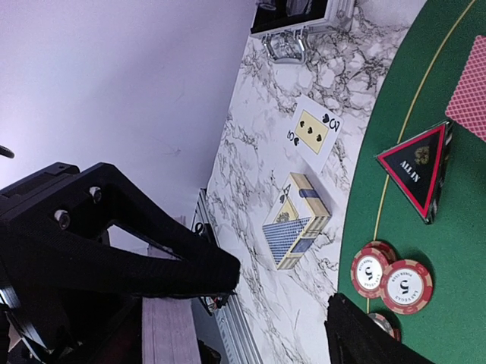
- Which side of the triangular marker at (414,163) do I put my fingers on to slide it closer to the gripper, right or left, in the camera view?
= right
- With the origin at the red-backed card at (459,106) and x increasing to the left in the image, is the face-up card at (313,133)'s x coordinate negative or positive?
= positive
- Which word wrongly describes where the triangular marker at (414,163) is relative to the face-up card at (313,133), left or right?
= left
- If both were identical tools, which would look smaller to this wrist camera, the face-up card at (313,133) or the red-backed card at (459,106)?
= the face-up card
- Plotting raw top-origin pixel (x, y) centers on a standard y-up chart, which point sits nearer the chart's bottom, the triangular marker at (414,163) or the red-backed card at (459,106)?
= the red-backed card
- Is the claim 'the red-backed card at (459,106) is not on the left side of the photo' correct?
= yes
